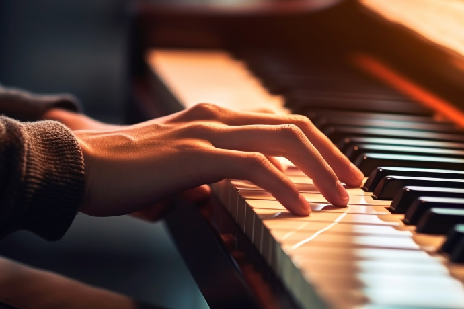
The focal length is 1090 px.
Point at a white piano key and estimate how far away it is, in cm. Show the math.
Pixel: (382, 281)
Endpoints: (307, 280), (462, 285)
Size in pixels = √((462 − 307)² + (285 − 280)²) = 155 px
Actual size ≈ 6.2 cm
Distance from the camera = focal length × actual size ÷ size in pixels = 1090 × 6.2 ÷ 155 = 43.6 cm
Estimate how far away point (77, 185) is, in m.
0.524
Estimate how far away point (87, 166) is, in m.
0.538
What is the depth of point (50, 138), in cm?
53.1
